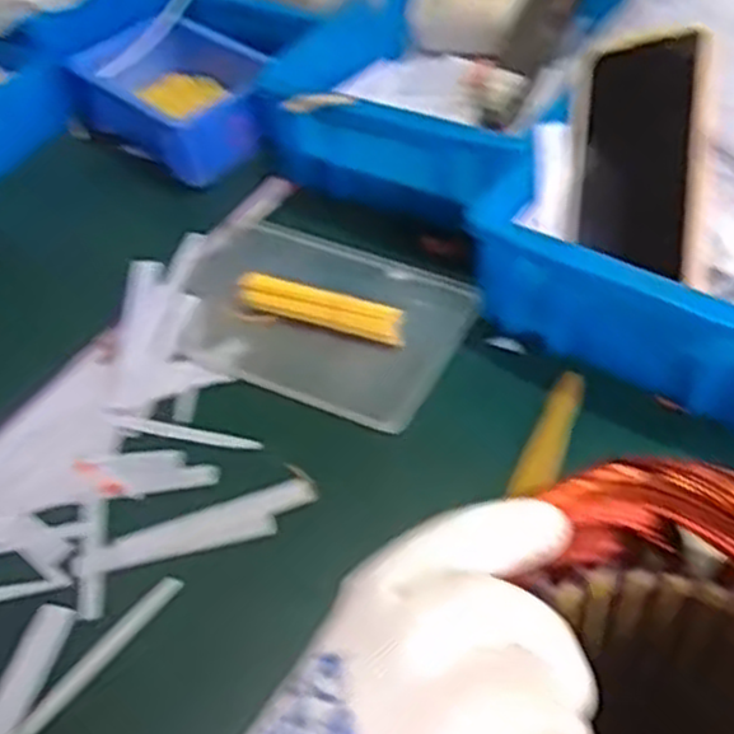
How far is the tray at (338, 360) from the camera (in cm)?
57.9
